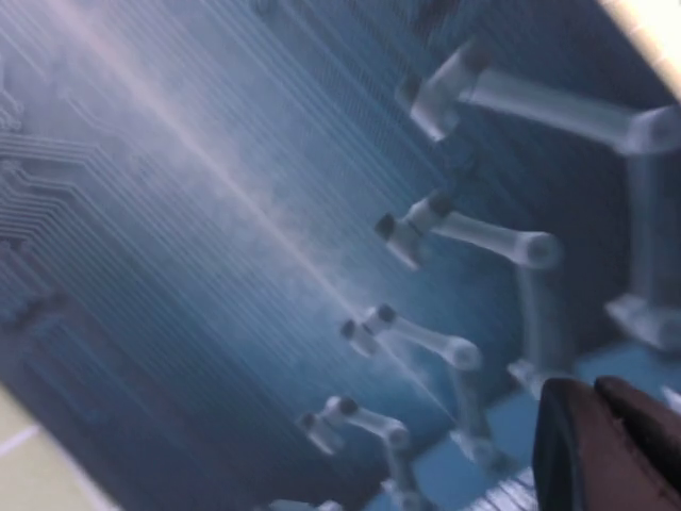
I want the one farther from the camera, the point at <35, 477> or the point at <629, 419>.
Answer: The point at <35, 477>
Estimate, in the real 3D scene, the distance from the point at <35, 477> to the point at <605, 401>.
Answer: 9.0 inches
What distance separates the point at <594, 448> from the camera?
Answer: 3.4 inches
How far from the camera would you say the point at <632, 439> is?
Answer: 3.6 inches
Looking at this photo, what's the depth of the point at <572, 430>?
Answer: 3.6 inches
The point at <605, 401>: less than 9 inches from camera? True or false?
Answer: True
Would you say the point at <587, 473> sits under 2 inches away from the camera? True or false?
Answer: False
